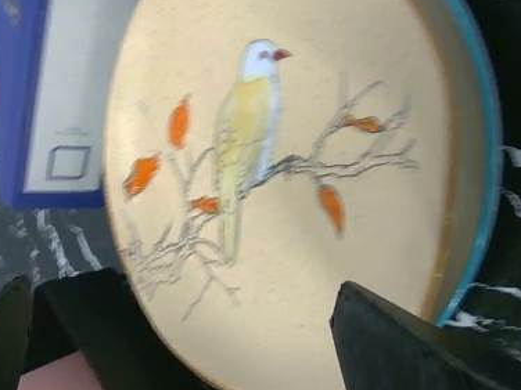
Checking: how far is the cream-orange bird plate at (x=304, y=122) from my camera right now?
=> approximately 0.202 m
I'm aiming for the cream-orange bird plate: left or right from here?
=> right
